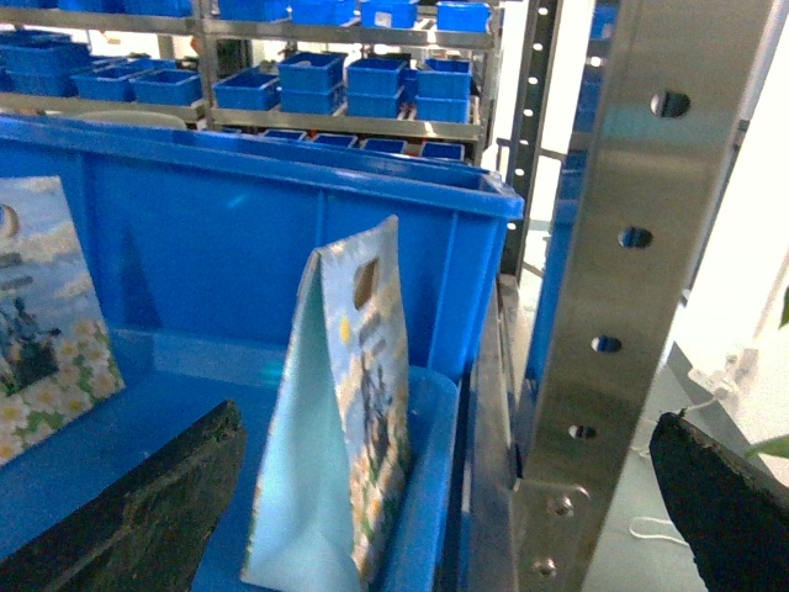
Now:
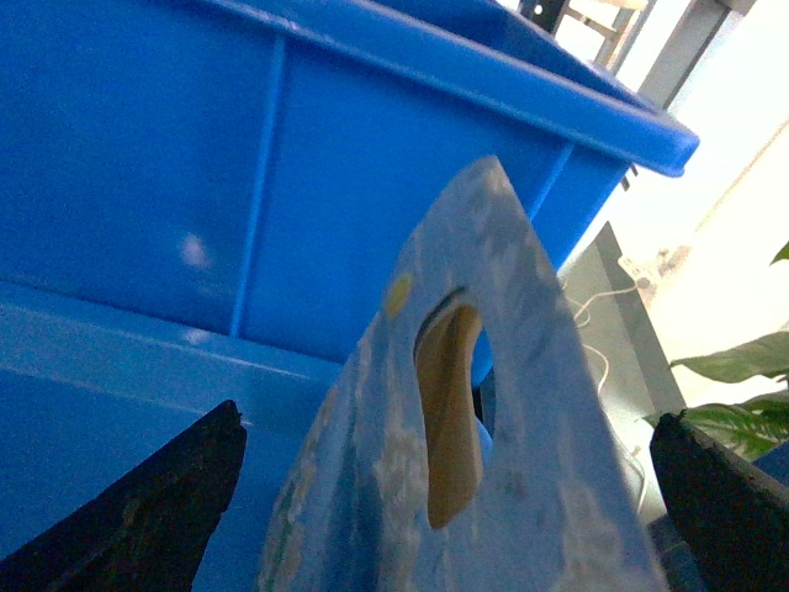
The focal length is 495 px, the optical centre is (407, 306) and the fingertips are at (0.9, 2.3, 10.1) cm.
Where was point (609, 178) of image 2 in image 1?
[487, 230]
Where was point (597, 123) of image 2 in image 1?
[464, 200]
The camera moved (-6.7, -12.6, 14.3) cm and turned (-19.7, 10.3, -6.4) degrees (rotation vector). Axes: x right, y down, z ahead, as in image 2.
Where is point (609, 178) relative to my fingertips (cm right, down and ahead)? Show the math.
Match in image 1: (487, 230)
Lens distortion: small
Corrected for the turn = (487, 230) rotated by (19.7, -10.3, 6.4) degrees = (420, 47)
Disparity in x = 420 - 609 = -189 px
Pixels from centre = 420 - 407 = 13 px
Depth = (focal length × move right - pixels from centre × move ahead) / disparity = (495 × (-6.7) - 13 × 14.3) / (-189) = (-3316.5 - 185.9) / (-189) = -3502.4 / (-189) = 18.5 cm
Right of the camera = (x - centre x) × depth / focal length = (609 - 407) × 18.5 / 495 = 7.5 cm
Down from the camera = (y - centre y) × depth / focal length = (178 - 306) × 18.5 / 495 = -4.8 cm
From the fingertips = (right, down, depth) - fingertips = (7.5, -4.8, 18.5) - (0.9, 2.3, 10.1) = (6.6, -7.1, 8.4) cm
Between the fingers? no
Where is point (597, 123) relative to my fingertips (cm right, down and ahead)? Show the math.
Match in image 1: (464, 200)
Lens distortion: small
Corrected for the turn = (464, 200) rotated by (19.7, -10.3, 6.4) degrees = (399, 4)
Disparity in x = 399 - 597 = -198 px
Pixels from centre = 399 - 407 = -8 px
Depth = (focal length × move right - pixels from centre × move ahead) / disparity = (495 × (-6.7) - (-8) × 14.3) / (-198) = (-3316.5 - (-114.4)) / (-198) = -3202.1 / (-198) = 16.2 cm
Right of the camera = (x - centre x) × depth / focal length = (597 - 407) × 16.2 / 495 = 6.2 cm
Down from the camera = (y - centre y) × depth / focal length = (123 - 306) × 16.2 / 495 = -6.0 cm
From the fingertips = (right, down, depth) - fingertips = (6.2, -6.0, 16.2) - (0.9, 2.3, 10.1) = (5.3, -8.3, 6.1) cm
Between the fingers? no
